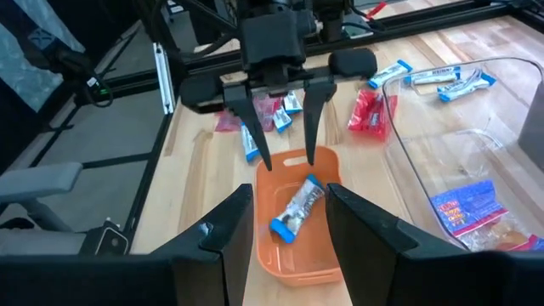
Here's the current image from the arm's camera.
Query: What forward distance along the gripper's pointing direction separates the fingertips from the red candy packet @ (369, 121)? Reply in plain English.
Result: That'd be 33.2 cm.
Query: What direction, left or right, puts the gripper in line with the red candy packet @ (369, 121)? Reply in plain English.
Result: The red candy packet @ (369, 121)? right.
